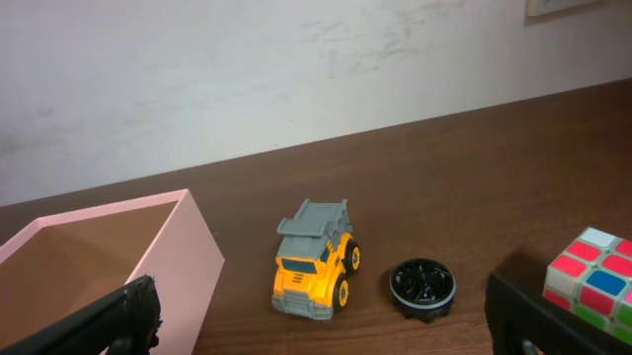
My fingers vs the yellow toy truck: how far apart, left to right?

0.4 centimetres right

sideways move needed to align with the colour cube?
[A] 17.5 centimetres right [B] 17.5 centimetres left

[A] 17.5 centimetres right

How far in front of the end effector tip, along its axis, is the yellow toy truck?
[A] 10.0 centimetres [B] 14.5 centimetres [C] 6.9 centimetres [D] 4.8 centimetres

[B] 14.5 centimetres

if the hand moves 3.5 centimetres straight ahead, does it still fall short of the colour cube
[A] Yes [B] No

[A] Yes

